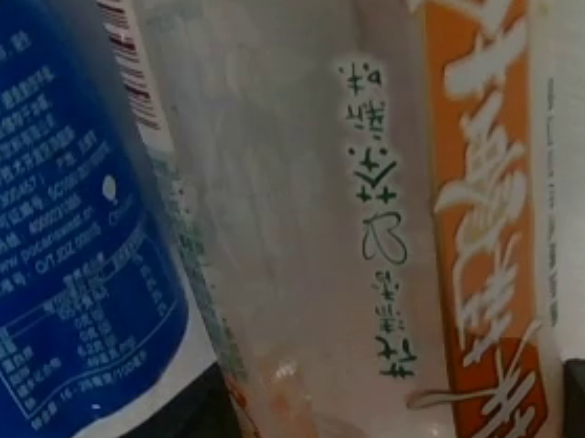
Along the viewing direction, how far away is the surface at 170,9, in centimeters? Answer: 9.2 cm
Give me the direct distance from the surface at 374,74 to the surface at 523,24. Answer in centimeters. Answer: 2.0 cm
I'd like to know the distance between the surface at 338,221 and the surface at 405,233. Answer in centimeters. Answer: 0.8 cm
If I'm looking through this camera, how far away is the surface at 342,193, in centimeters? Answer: 9.7 cm
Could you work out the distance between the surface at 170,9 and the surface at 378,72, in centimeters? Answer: 2.3 cm
